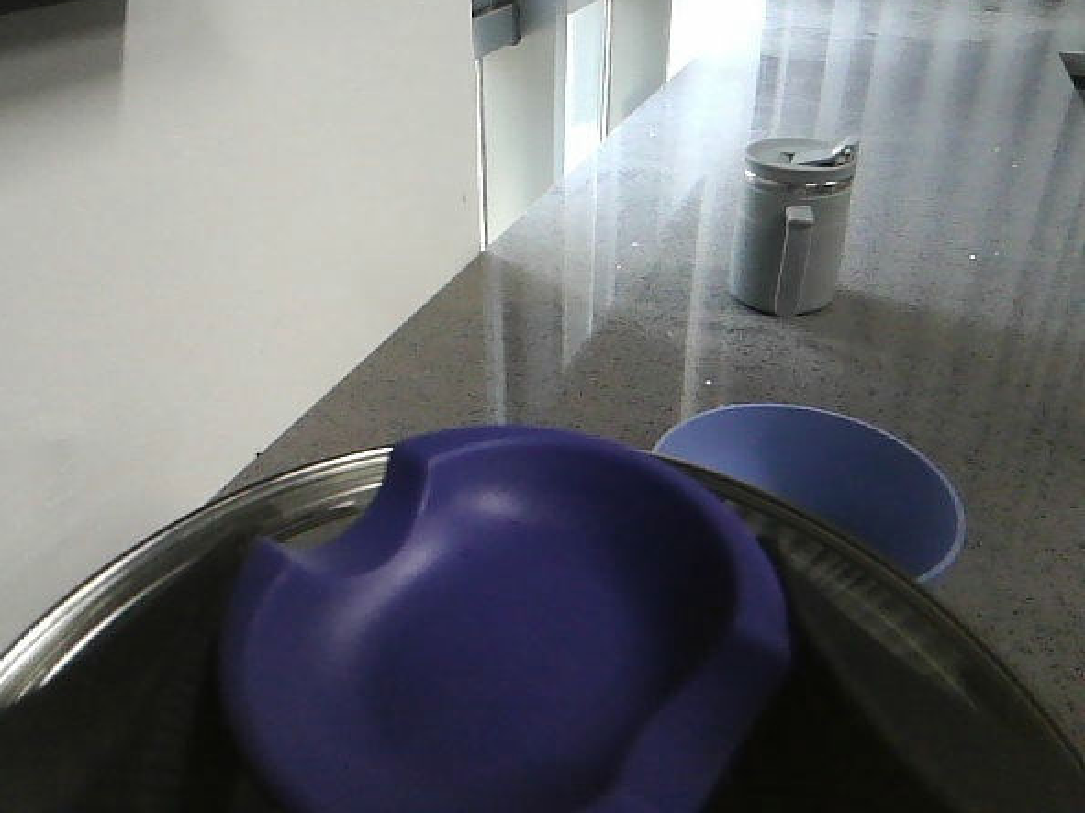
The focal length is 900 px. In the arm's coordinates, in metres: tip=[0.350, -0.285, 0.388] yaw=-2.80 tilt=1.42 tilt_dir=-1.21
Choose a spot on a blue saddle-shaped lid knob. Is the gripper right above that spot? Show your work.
Blue saddle-shaped lid knob: at (544, 628)
Where the gripper would land: (495, 593)
Gap right in the picture ≈ 0.006 m
Gap up in the picture ≈ -0.016 m
Picture right, in the arm's axes = (cos(yaw), sin(yaw)) = (cos(-2.80), sin(-2.80)) = (-0.942, -0.335)
Picture up, in the arm's axes = (-sin(yaw), cos(yaw)) = (0.335, -0.942)
Move = gap right × picture right + gap up × picture up = 0.006 × (-0.942, -0.335) + (-0.016) × (0.335, -0.942) = (-0.011, 0.013) m
Target = tip + move = (0.350, -0.285) + (-0.011, 0.013) = (0.339, -0.272) m
Distance to move = √((-0.011)² + 0.013²) = 0.017 m
Lined up (within 0.02 m)? 0.017 < 0.02, so yes
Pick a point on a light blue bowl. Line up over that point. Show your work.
Light blue bowl: at (834, 465)
Where the gripper would land: (495, 593)
Gap right in the picture ≈ 0.175 m
Gap up in the picture ≈ 0.319 m
Picture right, in the arm's axes = (cos(yaw), sin(yaw)) = (cos(-2.80), sin(-2.80)) = (-0.942, -0.335)
Picture up, in the arm's axes = (-sin(yaw), cos(yaw)) = (0.335, -0.942)
Move = gap right × picture right + gap up × picture up = 0.175 × (-0.942, -0.335) + 0.319 × (0.335, -0.942) = (-0.058, -0.359) m
Target = tip + move = (0.350, -0.285) + (-0.058, -0.359) = (0.292, -0.644) m
Distance to move = √((-0.058)² + (-0.359)²) = 0.364 m
Lined up to begin with (within 0.02 m)? 0.364 ≥ 0.02, so no
